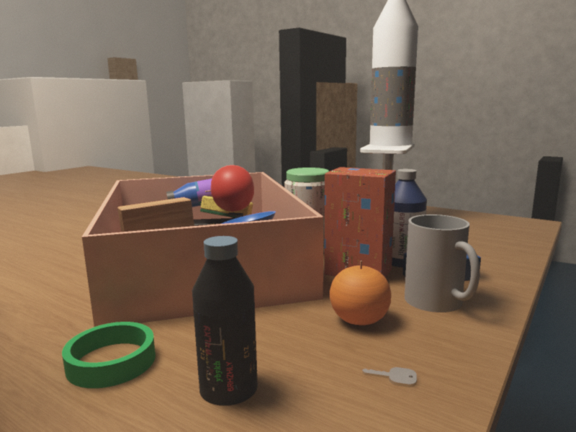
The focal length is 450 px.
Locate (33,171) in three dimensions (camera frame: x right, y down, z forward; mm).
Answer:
(-1043, -181, 1842)

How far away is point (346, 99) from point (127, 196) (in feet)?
7.11

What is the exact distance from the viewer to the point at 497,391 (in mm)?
430

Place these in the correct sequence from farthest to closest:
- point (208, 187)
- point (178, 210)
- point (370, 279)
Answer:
point (208, 187), point (178, 210), point (370, 279)

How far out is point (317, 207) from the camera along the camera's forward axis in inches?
30.63

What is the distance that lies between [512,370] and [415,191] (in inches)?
12.63

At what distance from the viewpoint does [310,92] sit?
8.159ft

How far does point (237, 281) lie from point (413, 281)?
0.29 meters

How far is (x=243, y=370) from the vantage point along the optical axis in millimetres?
413

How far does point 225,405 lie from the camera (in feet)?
1.36

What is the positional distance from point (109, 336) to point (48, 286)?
240 mm

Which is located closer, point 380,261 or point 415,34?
point 380,261

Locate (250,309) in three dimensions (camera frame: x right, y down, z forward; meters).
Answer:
(-0.034, 0.085, 0.408)

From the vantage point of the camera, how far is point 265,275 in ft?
1.97

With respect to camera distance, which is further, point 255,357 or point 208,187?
point 208,187

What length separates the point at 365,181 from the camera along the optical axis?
25.68 inches

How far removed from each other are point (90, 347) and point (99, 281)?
0.08 metres

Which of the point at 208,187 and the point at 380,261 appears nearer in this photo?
the point at 380,261

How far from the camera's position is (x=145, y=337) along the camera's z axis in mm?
504

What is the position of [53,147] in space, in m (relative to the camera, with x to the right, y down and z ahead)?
(-0.964, -0.283, 1.848)

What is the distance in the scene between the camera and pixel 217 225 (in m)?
0.57

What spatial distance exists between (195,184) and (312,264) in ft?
1.13

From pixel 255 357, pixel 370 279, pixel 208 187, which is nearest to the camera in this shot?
pixel 255 357
